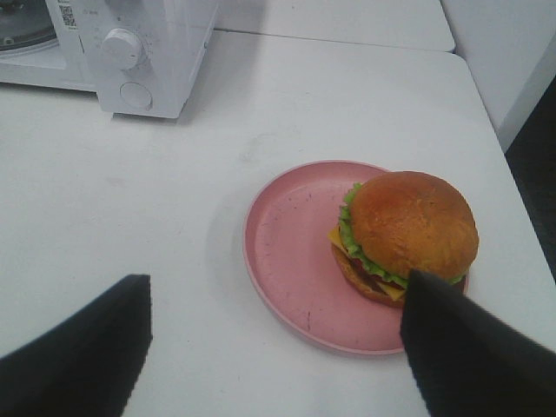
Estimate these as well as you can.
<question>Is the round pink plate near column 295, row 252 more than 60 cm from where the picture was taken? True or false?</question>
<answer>false</answer>
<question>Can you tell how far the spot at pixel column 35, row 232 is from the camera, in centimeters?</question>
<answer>42.0 cm</answer>
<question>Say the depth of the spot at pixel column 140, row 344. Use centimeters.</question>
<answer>10.8 cm</answer>
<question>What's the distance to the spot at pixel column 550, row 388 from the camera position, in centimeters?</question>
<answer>6.6 cm</answer>
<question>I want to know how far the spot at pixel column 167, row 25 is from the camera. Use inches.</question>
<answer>17.1 in</answer>
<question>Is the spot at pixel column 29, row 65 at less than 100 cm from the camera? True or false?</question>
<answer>true</answer>
